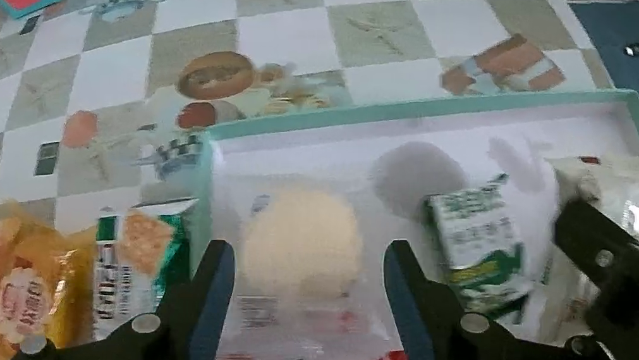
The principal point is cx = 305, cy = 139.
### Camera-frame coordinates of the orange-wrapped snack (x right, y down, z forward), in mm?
[-149, 65, 155]

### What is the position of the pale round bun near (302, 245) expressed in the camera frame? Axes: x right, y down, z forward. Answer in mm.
[-2, 39, 158]

